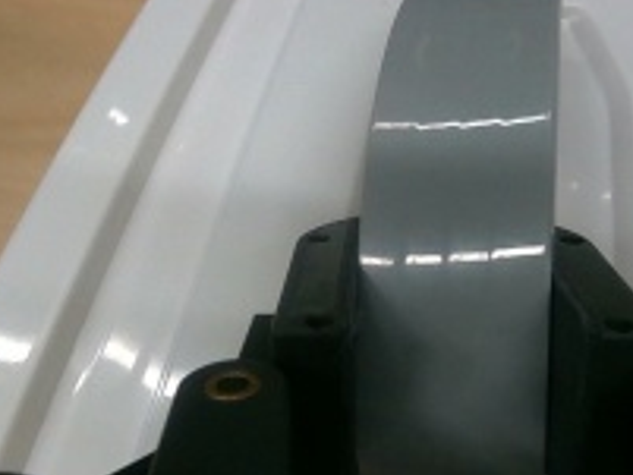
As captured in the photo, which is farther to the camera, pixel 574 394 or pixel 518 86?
pixel 518 86

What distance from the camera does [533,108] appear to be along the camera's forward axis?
0.108m

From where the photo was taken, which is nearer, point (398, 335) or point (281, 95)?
point (398, 335)

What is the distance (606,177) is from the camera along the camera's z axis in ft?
0.609

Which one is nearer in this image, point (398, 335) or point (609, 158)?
point (398, 335)

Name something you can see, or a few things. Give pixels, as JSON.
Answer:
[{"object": "white lid", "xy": [177, 187]}]

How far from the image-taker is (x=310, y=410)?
0.254ft

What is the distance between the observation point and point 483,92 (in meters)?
0.115

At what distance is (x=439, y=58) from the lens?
0.127m

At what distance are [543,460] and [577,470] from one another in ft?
0.036

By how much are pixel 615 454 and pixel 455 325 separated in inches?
1.03

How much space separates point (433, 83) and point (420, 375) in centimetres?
5.4

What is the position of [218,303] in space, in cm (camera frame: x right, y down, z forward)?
(-2.4, 1.6, 17.1)

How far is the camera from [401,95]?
0.394 ft

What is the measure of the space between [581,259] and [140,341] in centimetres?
10.9

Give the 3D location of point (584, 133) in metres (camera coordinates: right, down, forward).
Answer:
(0.078, -0.030, 0.194)

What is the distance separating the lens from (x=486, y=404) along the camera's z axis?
92 millimetres

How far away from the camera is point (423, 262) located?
0.096 m
